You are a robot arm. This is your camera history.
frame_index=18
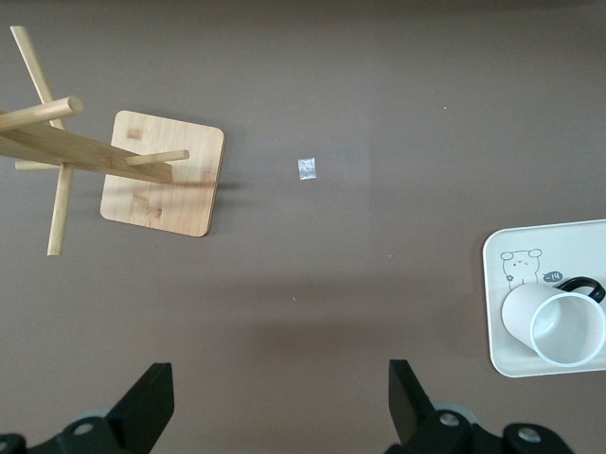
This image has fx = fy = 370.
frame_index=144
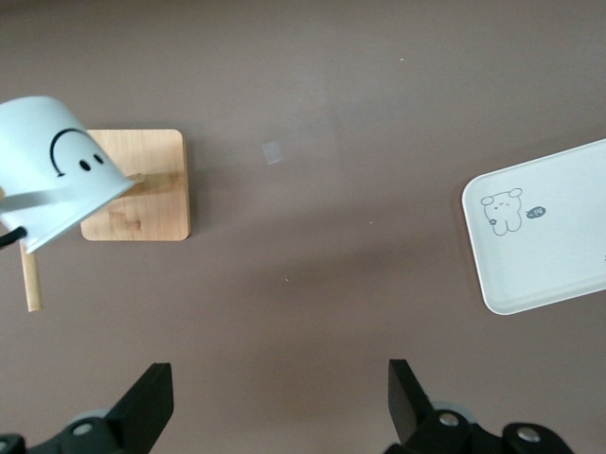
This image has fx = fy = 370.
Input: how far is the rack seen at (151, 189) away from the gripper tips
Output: 43.3 cm.
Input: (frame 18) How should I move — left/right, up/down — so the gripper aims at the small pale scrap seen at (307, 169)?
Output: 1.1 cm to the right, 11.8 cm up.
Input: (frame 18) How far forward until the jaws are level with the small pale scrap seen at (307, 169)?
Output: 37.6 cm.
